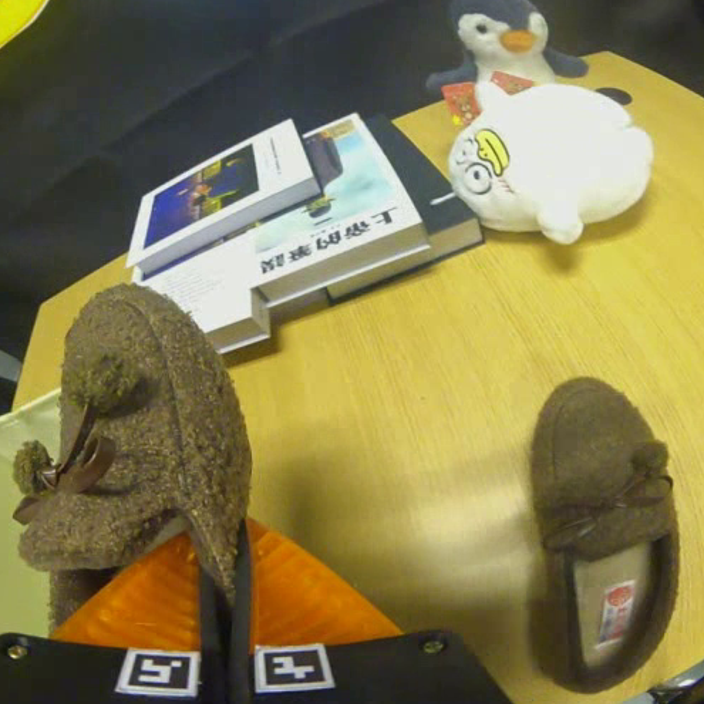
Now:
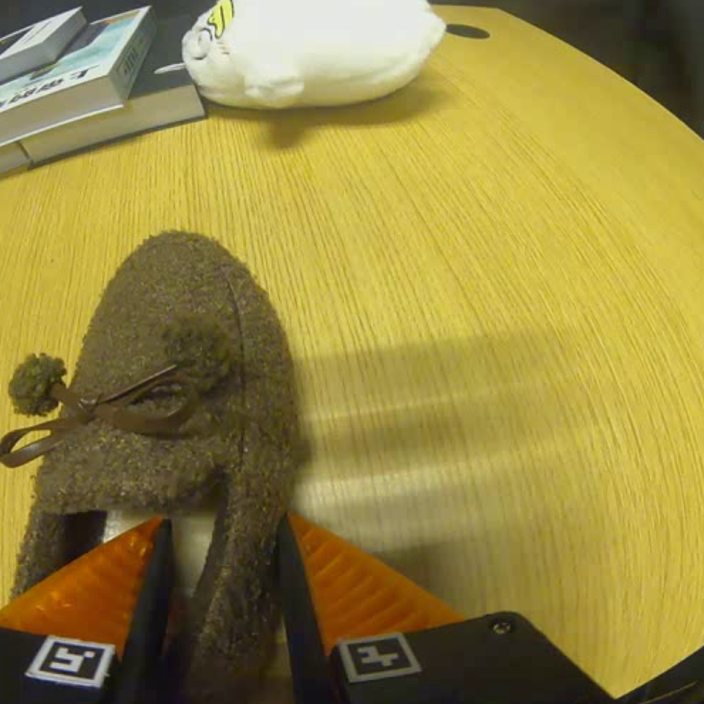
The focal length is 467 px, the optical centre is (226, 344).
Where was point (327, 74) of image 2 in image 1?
[596, 206]
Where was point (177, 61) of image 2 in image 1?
[447, 191]
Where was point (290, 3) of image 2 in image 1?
[546, 139]
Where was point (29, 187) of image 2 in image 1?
[344, 326]
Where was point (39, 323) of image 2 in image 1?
[444, 455]
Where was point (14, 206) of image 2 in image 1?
[342, 347]
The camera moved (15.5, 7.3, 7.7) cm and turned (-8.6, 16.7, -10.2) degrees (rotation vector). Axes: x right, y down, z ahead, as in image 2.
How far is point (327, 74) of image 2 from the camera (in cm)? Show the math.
Match in image 1: (596, 206)
Lens distortion: too large to triangulate
Depth ≈ 24.8 cm
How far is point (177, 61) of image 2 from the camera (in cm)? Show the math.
Match in image 1: (447, 191)
Lens distortion: too large to triangulate
Depth ≈ 32.6 cm
